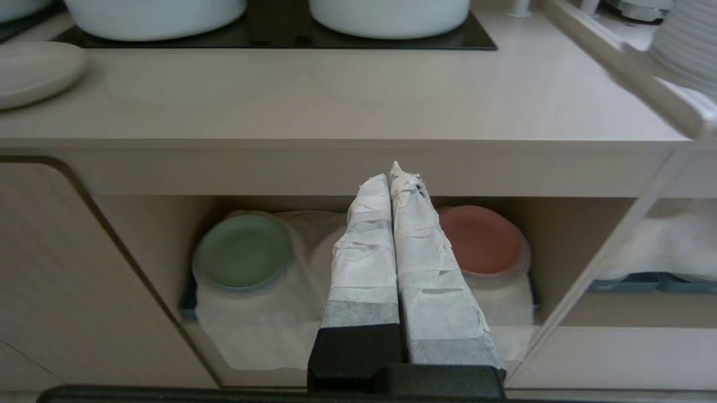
**Question:** Please determine how far apart the white cloth at (251,324) and the open shelf at (566,245) are. Reply in plain English.
**Answer:** My estimate is 0.655 metres.

**Question:** What's the camera's distance to the open shelf at (566,245)? Reply in plain English.
**Answer:** 0.696 metres from the camera.

**Question:** What depth would a depth sensor at the camera report for the green plate at (243,250)? Reply in plain English.
**Answer:** Its depth is about 0.825 metres.

**Question:** Give the depth of the spot at pixel (266,202) relative to the camera. Reply in plain English.
**Answer:** Roughly 0.937 metres.

